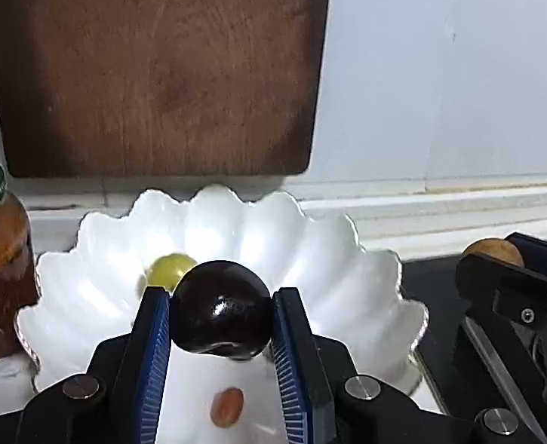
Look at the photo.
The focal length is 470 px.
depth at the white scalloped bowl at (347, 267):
39.4 cm
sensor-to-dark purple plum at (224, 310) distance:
11.8 cm
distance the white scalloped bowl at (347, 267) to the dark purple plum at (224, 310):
28.7 cm
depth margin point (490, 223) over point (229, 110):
17.1 cm
